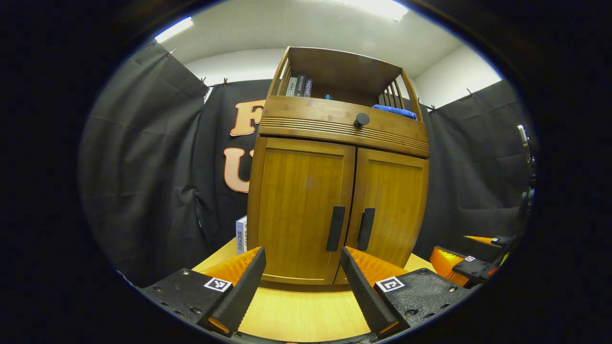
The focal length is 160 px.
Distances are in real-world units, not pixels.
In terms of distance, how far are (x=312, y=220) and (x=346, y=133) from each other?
289mm

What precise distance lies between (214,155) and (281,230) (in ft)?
2.87

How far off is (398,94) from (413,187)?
0.52 metres

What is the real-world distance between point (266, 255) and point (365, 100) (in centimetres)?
101.9

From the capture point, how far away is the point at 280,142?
39.8 cm

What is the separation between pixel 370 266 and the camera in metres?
0.10

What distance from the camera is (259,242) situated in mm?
389

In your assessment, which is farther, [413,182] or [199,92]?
[199,92]

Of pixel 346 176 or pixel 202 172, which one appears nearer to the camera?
pixel 346 176

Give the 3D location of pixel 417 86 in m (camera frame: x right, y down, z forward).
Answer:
(1.277, -1.144, 1.090)

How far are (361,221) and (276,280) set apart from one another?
14.25 inches

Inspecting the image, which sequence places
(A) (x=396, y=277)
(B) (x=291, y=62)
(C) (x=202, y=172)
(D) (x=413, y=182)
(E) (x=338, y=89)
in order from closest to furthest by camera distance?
(A) (x=396, y=277) → (D) (x=413, y=182) → (B) (x=291, y=62) → (E) (x=338, y=89) → (C) (x=202, y=172)

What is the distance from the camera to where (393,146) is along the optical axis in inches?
15.51

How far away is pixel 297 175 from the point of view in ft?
1.30

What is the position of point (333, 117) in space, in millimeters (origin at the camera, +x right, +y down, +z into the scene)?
(82, -187, 405)

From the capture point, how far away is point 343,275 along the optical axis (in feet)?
1.28

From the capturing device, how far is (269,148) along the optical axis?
15.68 inches

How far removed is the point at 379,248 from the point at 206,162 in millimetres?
1149

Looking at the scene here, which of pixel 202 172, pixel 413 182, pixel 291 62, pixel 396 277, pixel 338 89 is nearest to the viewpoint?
pixel 396 277

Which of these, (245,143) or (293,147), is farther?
(245,143)

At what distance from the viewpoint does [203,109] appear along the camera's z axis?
92.3 cm

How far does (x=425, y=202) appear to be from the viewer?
0.38m

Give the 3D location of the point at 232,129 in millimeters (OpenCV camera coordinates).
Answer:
(-508, -363, 943)
